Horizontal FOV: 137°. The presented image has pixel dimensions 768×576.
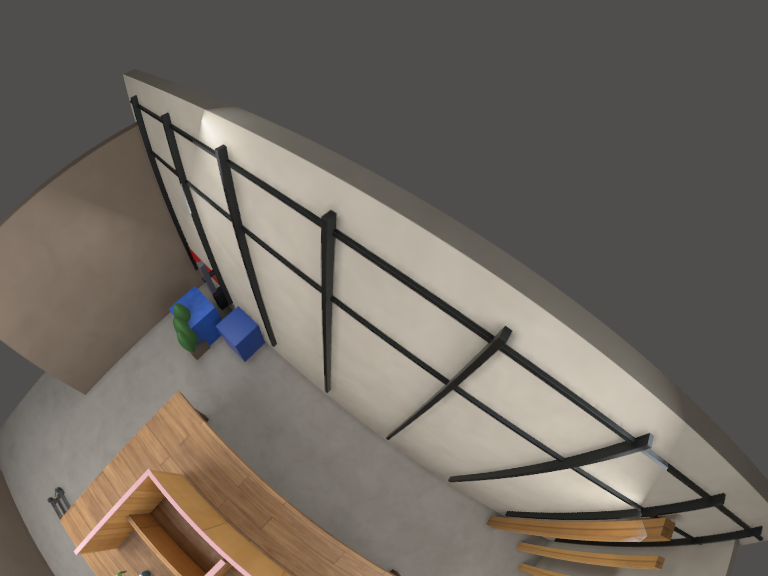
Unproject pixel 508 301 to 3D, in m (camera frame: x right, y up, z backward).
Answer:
(0.352, -0.038, -0.862)

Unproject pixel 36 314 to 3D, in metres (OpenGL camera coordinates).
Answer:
(-3.012, -0.230, -1.592)

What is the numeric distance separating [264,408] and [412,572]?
7.193 ft

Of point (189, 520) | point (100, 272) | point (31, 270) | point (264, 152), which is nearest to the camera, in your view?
point (264, 152)

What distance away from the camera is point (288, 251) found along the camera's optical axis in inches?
59.67

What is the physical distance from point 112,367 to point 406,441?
3.382m

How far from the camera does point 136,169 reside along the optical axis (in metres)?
1.978

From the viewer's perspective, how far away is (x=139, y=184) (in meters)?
2.086

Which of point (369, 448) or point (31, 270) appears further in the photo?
point (369, 448)

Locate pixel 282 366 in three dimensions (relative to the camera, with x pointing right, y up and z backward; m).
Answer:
(-1.063, -0.822, -3.182)

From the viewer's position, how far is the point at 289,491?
248.3 cm

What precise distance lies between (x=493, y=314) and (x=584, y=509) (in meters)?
1.731

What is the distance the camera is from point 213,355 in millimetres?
3096

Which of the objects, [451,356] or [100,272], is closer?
[451,356]

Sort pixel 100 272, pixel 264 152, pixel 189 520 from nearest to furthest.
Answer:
pixel 264 152 < pixel 189 520 < pixel 100 272

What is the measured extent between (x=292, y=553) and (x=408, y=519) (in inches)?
48.82

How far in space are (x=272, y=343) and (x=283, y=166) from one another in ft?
7.113

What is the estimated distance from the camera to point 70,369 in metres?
2.139

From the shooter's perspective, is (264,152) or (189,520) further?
(189,520)

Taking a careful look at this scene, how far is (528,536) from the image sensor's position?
2432 mm

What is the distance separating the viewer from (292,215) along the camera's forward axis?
127.8 cm

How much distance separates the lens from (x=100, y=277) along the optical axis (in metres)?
2.151

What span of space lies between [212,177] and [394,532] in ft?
10.520
